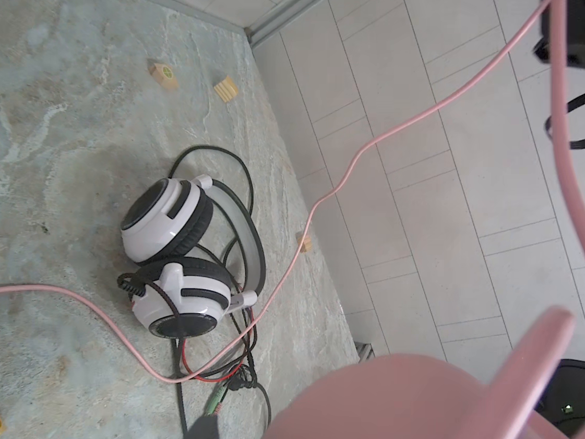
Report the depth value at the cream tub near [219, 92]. I can't spot any cream tub.
What's the z-distance of the surface at [59, 279] from the camera? Approx. 322 millimeters.
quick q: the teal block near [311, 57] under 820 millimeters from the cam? I can't spot any teal block.
Give me the depth of the surface at [484, 202]. Approx. 683 millimeters.
Where in the image can you see the white-and-black headphones? [178, 225]
